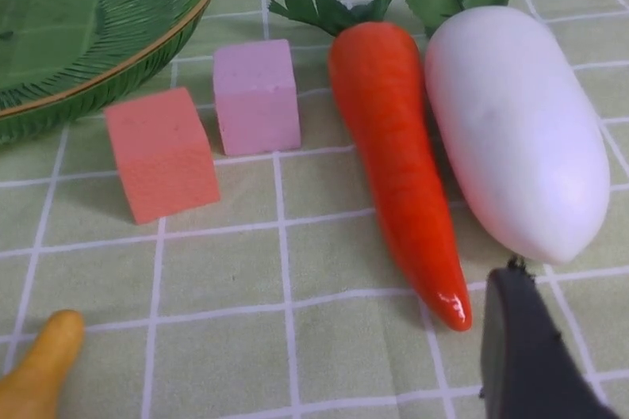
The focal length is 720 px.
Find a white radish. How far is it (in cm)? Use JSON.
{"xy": [508, 99], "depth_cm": 28.1}
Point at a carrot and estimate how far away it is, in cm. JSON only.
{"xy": [374, 59], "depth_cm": 32.9}
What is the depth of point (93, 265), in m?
0.295
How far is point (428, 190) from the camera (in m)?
0.284
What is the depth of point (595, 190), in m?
0.266
